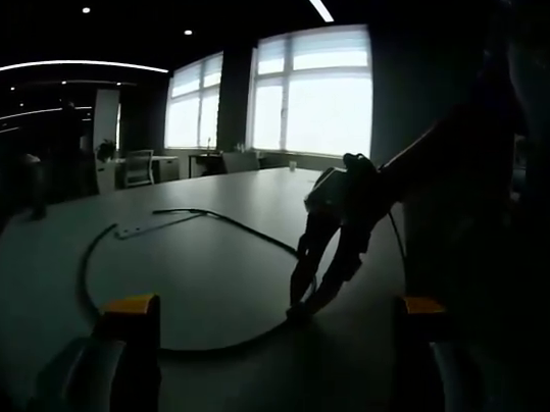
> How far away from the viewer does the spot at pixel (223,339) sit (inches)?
~8.4 in
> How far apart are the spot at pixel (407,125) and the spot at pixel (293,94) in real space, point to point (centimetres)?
~157.9 cm
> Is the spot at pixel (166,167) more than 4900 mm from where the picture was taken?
no
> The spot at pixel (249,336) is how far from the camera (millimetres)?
~223 mm
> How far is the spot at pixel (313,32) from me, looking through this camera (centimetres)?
~228.4 cm
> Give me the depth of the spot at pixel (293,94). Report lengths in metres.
~2.699 m
